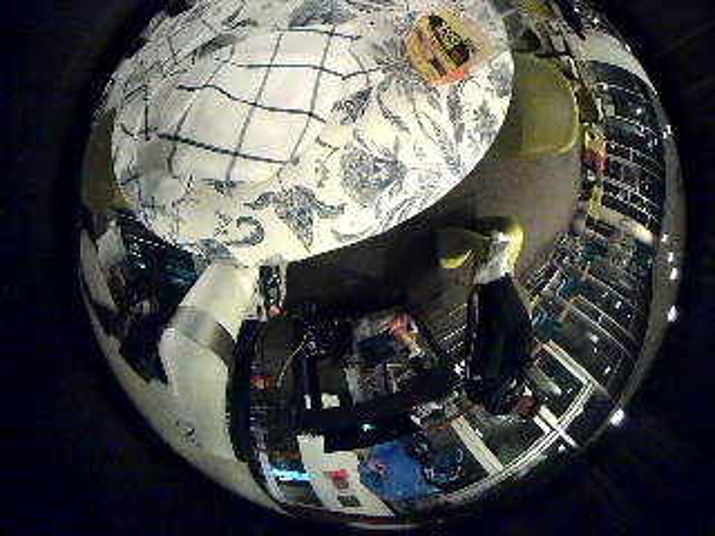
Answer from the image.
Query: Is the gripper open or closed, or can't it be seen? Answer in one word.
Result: Unseen
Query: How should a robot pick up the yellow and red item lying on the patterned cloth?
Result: Grip it gently by an edge and lift slowly so it isn't crushed and the cloth isn't dragged along.
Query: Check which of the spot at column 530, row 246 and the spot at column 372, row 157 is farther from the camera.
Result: the spot at column 530, row 246
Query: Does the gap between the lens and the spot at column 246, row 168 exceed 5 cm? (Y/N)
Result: Y
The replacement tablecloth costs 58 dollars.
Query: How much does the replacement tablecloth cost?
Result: 58 dollars
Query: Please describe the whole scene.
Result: A fisheye view looks down on a rounded table covered with a floral cloth, with a dark grid pattern on part of it. Beyond it are a pale robot arm, a standing person in dark clothes, yellow-green chairs and electronic equipment. Shelving or racks and bright lights fill the background of the room.
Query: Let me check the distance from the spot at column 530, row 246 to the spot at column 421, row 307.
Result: 211.0 cm
